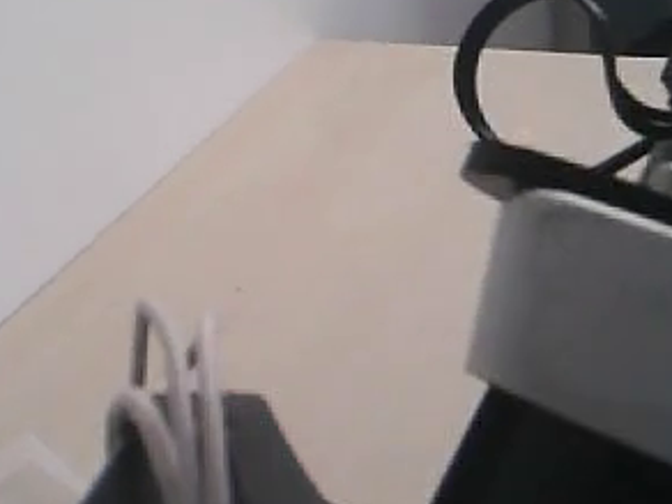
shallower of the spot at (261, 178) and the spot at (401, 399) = spot at (401, 399)
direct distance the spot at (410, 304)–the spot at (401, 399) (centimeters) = 8.6
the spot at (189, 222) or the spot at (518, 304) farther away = spot at (189, 222)
